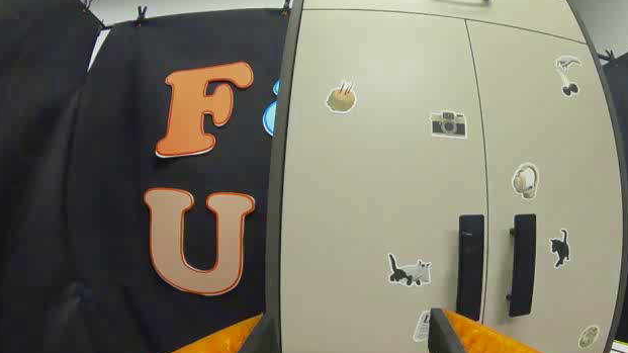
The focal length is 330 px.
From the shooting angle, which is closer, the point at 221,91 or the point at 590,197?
the point at 590,197

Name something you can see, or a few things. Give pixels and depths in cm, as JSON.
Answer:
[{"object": "closed beige double-door shoe cabinet", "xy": [412, 205], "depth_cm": 37.6}]

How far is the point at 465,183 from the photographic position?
0.373 metres

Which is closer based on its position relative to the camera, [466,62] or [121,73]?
[466,62]

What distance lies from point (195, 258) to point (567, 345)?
85.7cm

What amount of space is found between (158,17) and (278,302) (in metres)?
1.156

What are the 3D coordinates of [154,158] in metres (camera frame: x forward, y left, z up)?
(0.851, 0.462, 0.056)

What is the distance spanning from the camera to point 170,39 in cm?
93.4

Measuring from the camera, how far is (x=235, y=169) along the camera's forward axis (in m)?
0.839

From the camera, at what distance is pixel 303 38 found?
1.447 feet

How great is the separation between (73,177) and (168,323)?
0.550 meters

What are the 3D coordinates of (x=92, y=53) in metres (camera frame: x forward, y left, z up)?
(0.861, 0.794, 0.474)

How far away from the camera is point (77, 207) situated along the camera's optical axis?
2.463 ft

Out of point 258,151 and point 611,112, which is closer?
point 611,112

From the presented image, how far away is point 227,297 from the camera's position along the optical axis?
31.37 inches

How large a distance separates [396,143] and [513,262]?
0.223 metres

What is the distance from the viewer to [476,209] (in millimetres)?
365

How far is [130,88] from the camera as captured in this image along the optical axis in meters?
0.891
